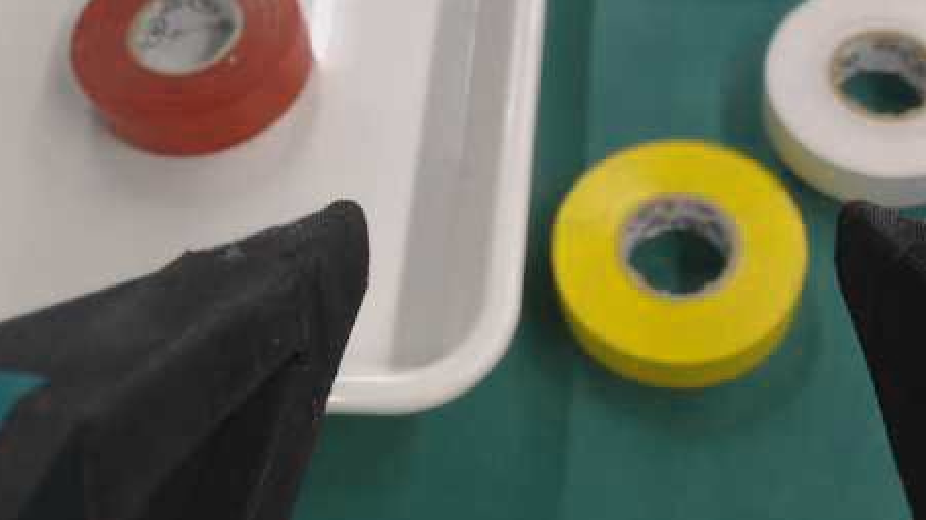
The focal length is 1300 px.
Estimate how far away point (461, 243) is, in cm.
40.0
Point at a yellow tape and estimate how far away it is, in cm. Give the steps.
Pixel: (653, 335)
Edges: (553, 264), (806, 264)
Size in pixels = 806 - 553 = 253 px
Physical size ≈ 7.4 cm
Depth = focal length * physical size / size in pixels = 1300 * 7.4 / 253 = 38.0 cm
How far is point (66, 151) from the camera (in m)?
0.42
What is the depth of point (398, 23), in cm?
45.1
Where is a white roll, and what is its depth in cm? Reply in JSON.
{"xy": [916, 156], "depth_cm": 39.5}
